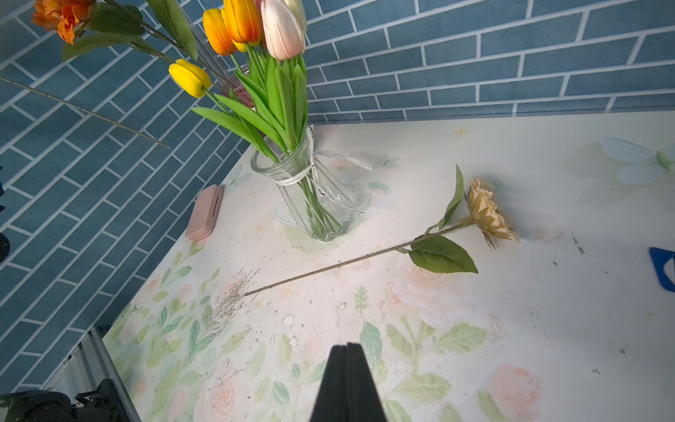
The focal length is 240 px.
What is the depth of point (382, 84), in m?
0.527
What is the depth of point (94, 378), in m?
0.515
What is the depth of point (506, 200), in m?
0.357
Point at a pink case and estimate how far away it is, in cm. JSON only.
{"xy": [205, 213], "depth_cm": 63.0}
